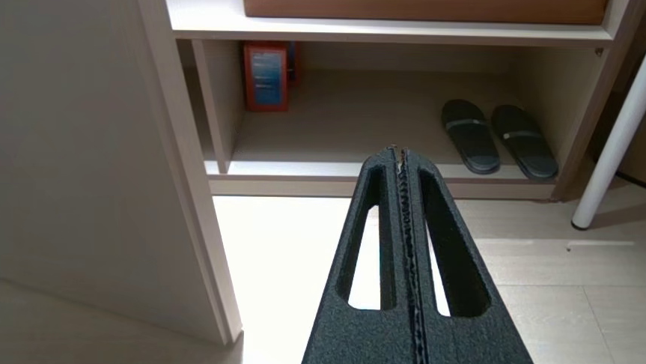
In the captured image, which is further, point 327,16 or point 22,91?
point 327,16

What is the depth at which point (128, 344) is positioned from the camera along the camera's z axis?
892 millimetres

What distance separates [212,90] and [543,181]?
0.765m

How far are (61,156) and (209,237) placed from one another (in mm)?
220

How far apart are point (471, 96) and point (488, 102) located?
4.9cm

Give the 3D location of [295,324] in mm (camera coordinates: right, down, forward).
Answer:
(-53, 269, 911)

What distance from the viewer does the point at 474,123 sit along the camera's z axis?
121.4cm

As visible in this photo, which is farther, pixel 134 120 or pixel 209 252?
pixel 209 252

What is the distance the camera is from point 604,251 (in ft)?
3.305

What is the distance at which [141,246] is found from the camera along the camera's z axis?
74.0cm

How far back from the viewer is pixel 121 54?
1.661 ft

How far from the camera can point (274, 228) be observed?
1.082m

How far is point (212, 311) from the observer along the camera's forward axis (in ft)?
2.630

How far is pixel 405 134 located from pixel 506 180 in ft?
0.902

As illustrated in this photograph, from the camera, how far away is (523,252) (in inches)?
40.00

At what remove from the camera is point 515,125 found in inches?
46.94

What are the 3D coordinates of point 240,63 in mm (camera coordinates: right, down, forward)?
(-209, -300, 1244)

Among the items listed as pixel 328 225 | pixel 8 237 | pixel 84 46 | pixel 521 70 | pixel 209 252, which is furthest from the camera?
pixel 521 70

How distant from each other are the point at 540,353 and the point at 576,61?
59.7 centimetres

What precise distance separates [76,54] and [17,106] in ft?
0.503

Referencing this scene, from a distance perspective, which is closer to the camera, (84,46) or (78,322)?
(84,46)

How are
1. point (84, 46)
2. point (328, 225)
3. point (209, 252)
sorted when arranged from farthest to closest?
1. point (328, 225)
2. point (209, 252)
3. point (84, 46)

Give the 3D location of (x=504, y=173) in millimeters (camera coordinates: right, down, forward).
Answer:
(426, -20, 1120)
